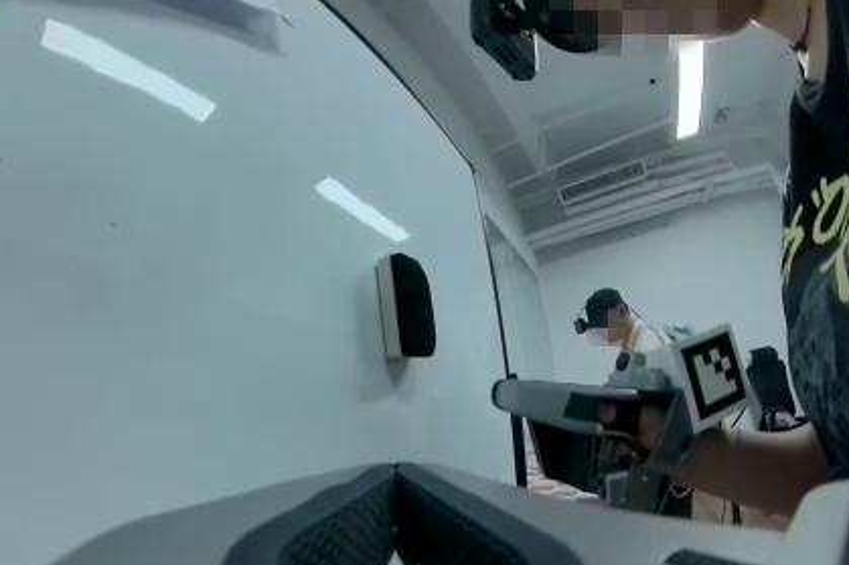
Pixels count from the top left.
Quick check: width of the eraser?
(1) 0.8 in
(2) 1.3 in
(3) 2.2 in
(3) 2.2 in

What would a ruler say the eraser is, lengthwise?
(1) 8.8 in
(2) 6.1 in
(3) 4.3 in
(3) 4.3 in

